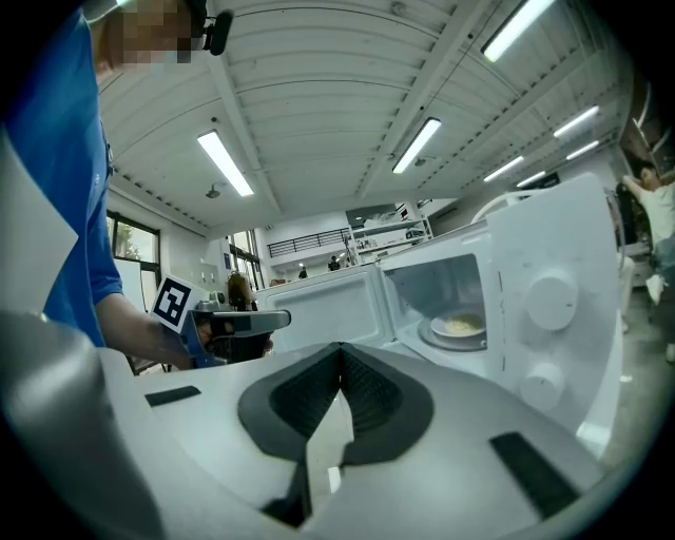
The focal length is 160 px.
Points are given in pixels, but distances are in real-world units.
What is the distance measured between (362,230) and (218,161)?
2.551 metres

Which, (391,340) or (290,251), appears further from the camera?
(290,251)

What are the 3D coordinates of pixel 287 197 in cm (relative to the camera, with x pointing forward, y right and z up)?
(297.6, -102.0, 136.8)

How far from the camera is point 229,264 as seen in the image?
3.481 meters

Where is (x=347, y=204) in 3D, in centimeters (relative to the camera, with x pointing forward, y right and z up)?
(354.4, 21.1, 143.2)

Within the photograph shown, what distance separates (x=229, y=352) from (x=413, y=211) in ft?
14.016

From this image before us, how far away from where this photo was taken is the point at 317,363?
7.9 cm

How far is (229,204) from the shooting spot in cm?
252.4

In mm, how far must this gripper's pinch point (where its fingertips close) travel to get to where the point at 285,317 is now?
144

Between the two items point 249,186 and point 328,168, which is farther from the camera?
point 328,168

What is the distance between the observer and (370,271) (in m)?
0.421

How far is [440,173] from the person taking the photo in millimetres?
3026

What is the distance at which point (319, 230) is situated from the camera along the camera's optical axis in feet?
12.799

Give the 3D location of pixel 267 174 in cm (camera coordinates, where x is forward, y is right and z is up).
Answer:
(216.1, -110.1, 142.0)

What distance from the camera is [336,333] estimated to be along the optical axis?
0.418 meters

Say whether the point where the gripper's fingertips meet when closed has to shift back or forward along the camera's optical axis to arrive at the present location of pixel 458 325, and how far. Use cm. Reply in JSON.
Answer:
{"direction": "forward", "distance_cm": 19.0}

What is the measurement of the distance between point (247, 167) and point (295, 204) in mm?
1633

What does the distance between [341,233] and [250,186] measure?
244.1 cm

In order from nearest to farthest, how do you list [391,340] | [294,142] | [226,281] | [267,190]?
1. [391,340]
2. [294,142]
3. [267,190]
4. [226,281]

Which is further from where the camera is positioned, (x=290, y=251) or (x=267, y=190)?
(x=290, y=251)

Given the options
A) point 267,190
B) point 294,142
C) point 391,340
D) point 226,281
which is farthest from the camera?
point 226,281

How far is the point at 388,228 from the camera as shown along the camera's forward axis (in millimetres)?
3288

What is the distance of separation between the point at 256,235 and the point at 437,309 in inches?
163.43

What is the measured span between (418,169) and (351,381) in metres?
3.821

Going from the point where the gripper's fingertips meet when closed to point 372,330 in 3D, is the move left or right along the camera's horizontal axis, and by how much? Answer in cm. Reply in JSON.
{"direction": "right", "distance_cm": 10.2}

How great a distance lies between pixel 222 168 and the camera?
1363mm

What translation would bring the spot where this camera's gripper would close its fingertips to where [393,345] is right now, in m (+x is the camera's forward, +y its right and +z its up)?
(0.298, 0.161, -0.168)
